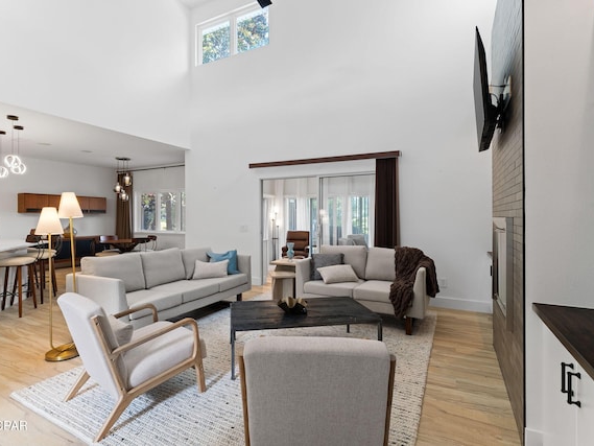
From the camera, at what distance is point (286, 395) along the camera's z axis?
1284 millimetres

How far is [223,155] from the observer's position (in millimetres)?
6535

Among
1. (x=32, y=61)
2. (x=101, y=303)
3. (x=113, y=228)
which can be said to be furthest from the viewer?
(x=113, y=228)

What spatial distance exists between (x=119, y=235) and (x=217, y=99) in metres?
5.30

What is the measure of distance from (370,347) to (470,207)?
13.3ft

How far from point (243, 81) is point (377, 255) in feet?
14.4

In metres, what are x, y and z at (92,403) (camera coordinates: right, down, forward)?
(-1.45, 1.28, 2.20)

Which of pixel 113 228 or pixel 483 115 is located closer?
pixel 483 115

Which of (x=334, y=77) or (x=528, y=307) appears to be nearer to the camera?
(x=528, y=307)

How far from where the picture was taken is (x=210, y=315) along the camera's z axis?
4207 millimetres

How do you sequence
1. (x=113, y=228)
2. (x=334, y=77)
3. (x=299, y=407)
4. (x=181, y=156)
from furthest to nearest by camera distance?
(x=113, y=228)
(x=181, y=156)
(x=334, y=77)
(x=299, y=407)

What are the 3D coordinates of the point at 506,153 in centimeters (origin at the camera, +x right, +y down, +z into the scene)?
(154, -52, 240)

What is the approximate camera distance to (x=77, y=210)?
10.4 feet

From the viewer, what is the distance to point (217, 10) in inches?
264

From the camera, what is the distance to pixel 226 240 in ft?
21.6

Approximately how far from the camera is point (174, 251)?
14.6ft

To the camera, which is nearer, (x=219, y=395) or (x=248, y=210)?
(x=219, y=395)

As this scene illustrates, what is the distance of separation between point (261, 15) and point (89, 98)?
366 centimetres

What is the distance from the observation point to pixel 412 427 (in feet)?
6.68

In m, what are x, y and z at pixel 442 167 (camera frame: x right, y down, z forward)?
(2.13, -0.82, 4.77)

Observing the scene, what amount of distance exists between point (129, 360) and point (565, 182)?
281 centimetres

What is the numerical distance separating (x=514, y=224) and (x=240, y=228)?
502 centimetres

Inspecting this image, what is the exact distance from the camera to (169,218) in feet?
29.2
